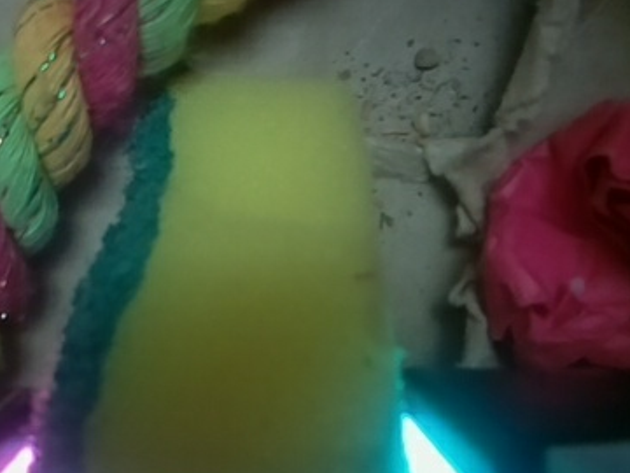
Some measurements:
Seen from the camera, the spot at (137, 111) lies at a depth of 7.4 cm.
The scene depth at the spot at (464, 6) is 8.6 cm.
The spot at (471, 174) has a depth from the camera of 8.2 cm.
Judging by eye, the spot at (452, 155) is 8.3 cm from the camera.
Along the camera's viewing axis, the spot at (436, 27) is 8.6 cm out.
The spot at (13, 328) is at a depth of 7.7 cm.
distance from the spot at (452, 155) to the spot at (147, 97) is roughly 4.2 cm
